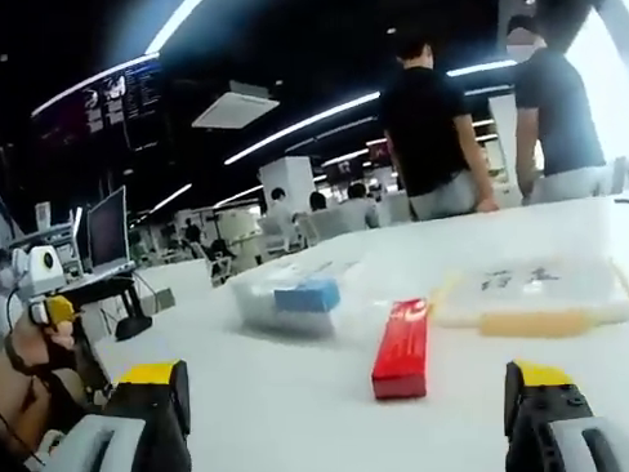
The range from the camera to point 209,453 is 15 centimeters.
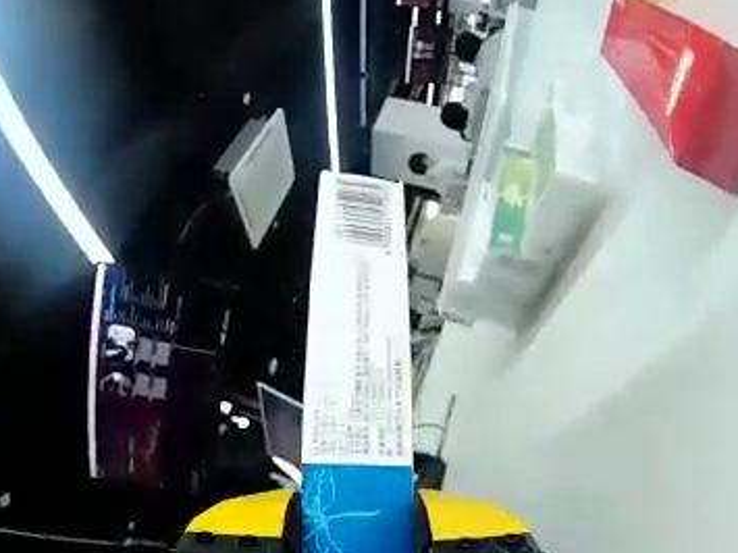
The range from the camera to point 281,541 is 8 centimeters.
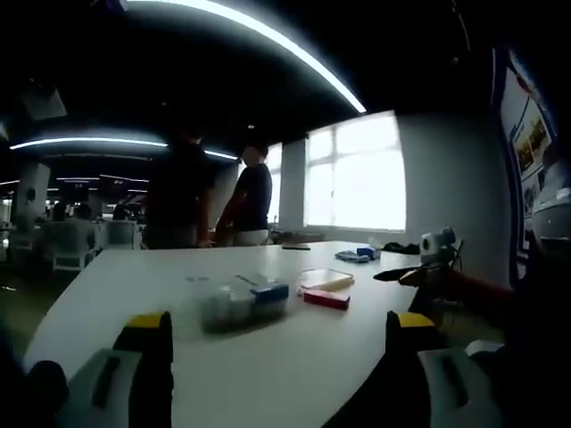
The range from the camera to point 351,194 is 273 centimeters.
